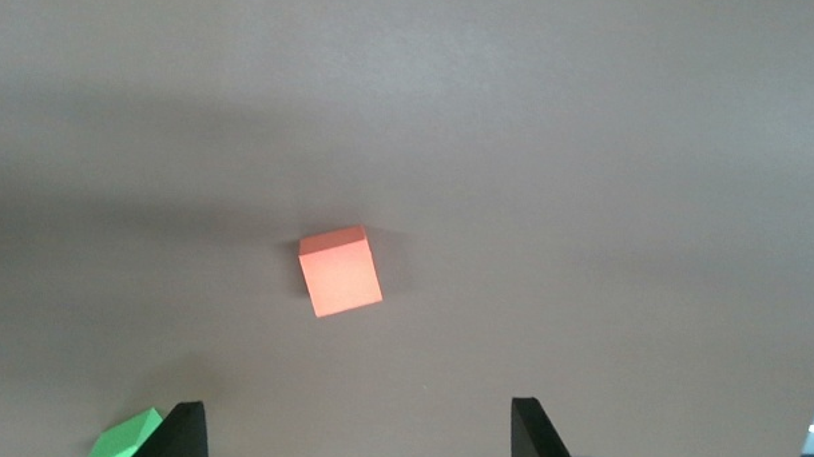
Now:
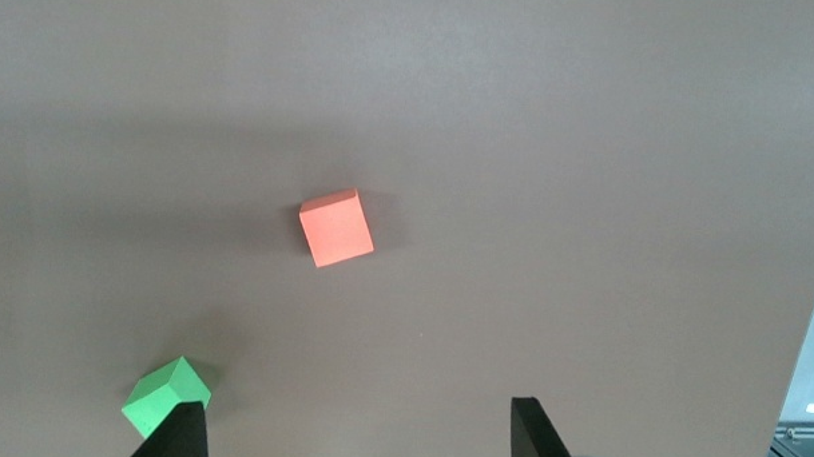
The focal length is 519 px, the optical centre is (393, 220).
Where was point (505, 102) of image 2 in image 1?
[533, 135]
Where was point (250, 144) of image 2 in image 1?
[244, 172]
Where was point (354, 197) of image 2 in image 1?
[363, 239]
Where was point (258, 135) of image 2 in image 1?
[254, 162]
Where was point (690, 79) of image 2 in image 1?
[729, 119]
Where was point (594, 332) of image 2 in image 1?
[610, 385]
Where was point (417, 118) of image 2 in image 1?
[435, 149]
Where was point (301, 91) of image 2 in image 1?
[306, 114]
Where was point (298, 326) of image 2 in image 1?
[289, 376]
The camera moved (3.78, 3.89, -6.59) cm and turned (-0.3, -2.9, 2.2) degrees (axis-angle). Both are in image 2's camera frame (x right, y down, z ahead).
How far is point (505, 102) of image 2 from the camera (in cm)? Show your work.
In image 1: (533, 135)
Lens distortion: small
Corrected for the turn = (533, 135) rotated by (0.3, 2.9, -2.2) degrees = (558, 125)
Shift in x = 558 - 505 = 53 px
Pixels from centre = 558 - 393 = 165 px
Depth = (focal length * move right - pixels from centre * move ahead) / shift = (519 * 3.78 - 165 * (-6.59)) / 53 = (1961.82 - (-1087.35)) / 53 = 3049.17 / 53 = 57.5 cm
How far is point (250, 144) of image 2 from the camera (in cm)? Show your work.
In image 1: (244, 172)
Lens distortion: small
Corrected for the turn = (244, 172) rotated by (0.3, 2.9, -2.2) degrees = (270, 175)
Shift in y = 175 - 144 = 31 px
Pixels from centre = 175 - 220 = -45 px
Depth = (focal length * move down - pixels from centre * move ahead) / shift = (519 * 3.89 - (-45) * (-6.59)) / 31 = (2018.91 - 296.55) / 31 = 1722.36 / 31 = 55.6 cm
